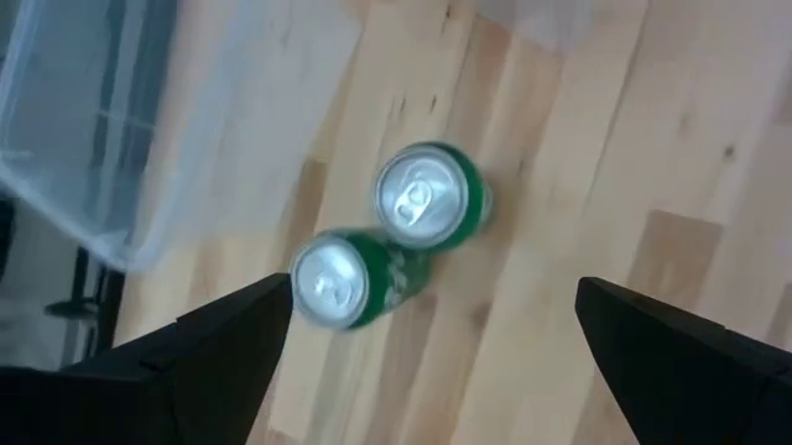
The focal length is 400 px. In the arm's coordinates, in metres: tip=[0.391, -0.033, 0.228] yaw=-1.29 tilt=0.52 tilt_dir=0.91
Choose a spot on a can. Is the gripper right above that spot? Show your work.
Can: at (359, 273)
Spot straight below the gripper: (502, 266)
Gap right in the picture ≈ -0.070 m
Gap up in the picture ≈ -0.001 m
Picture right, in the arm's axes = (cos(yaw), sin(yaw)) = (cos(-1.29), sin(-1.29)) = (0.277, -0.961)
Picture up, in the arm's axes = (-sin(yaw), cos(yaw)) = (0.961, 0.277)
Move = gap right × picture right + gap up × picture up = -0.070 × (0.277, -0.961) + (-0.001) × (0.961, 0.277) = (-0.020, 0.067) m
New position = tip + move = (0.391, -0.033) + (-0.020, 0.067) = (0.371, 0.034) m
Length of the move = √((-0.020)² + 0.067²) = 0.070 m
Lined up (within 0.02 m)? 0.070 ≥ 0.02, so no
